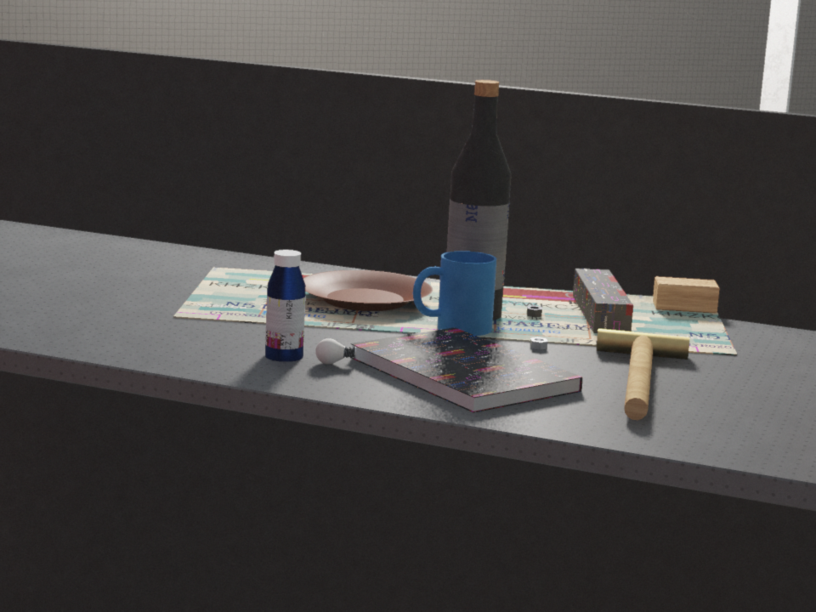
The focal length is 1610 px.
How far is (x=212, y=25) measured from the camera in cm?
465.8

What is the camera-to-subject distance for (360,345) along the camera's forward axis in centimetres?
185.9

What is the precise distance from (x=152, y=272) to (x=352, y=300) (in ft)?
1.007

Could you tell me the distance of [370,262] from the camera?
2679 mm

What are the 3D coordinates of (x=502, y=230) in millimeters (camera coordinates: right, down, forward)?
(120, -95, 2033)

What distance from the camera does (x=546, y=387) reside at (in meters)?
1.756

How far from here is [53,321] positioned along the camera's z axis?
195.4cm

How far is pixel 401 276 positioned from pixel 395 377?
0.400m

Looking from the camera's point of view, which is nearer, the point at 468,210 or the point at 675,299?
the point at 468,210

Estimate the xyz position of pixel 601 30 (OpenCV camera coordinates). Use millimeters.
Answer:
(621, -886, 5159)

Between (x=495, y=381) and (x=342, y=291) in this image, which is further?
(x=342, y=291)

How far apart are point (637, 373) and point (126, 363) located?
0.571 m

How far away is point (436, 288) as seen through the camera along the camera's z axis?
7.239 ft

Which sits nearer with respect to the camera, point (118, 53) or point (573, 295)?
point (573, 295)

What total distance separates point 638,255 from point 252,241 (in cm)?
66.9

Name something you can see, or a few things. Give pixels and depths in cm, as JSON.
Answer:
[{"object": "plate", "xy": [364, 289], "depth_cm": 216.4}, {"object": "bulb", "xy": [333, 351], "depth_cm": 182.4}]

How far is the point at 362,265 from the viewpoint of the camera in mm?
2685

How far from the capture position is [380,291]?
216.0 centimetres
